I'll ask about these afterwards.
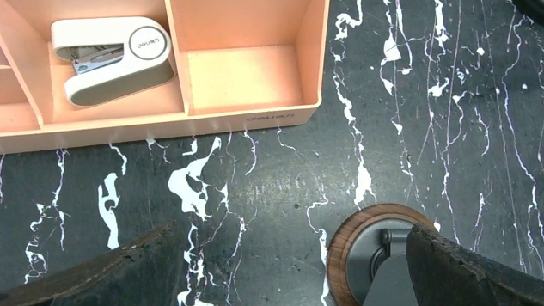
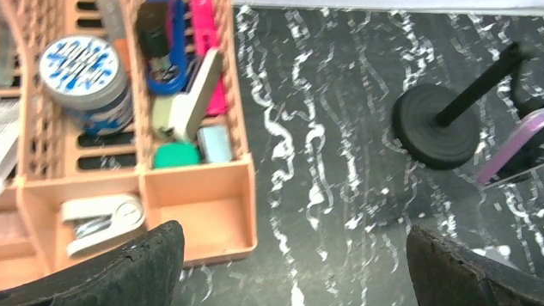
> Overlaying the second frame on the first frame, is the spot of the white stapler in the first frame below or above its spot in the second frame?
Above
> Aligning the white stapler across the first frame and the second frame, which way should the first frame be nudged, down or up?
Down
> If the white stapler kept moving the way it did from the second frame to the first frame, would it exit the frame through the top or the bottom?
The top
